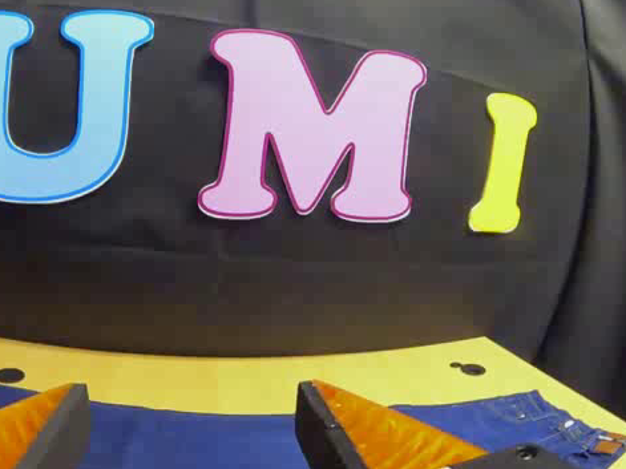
[INFO] true distance the yellow wooden table located at 250,385 to the spot at pixel 217,32: 28.0 in
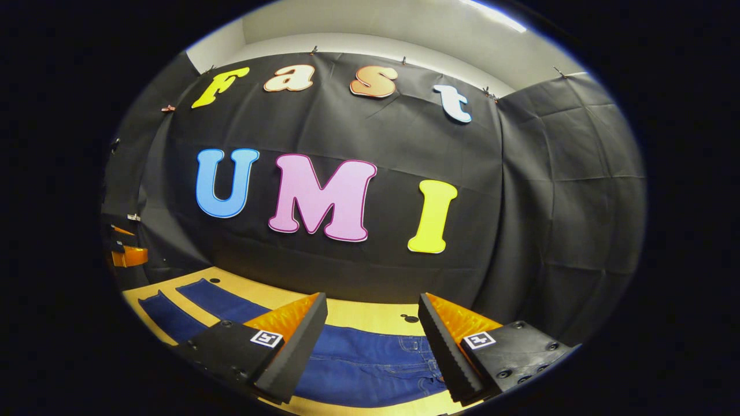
[INFO] true distance the spot at pixel 413,219 to the spot at pixel 335,112: 20.5 in
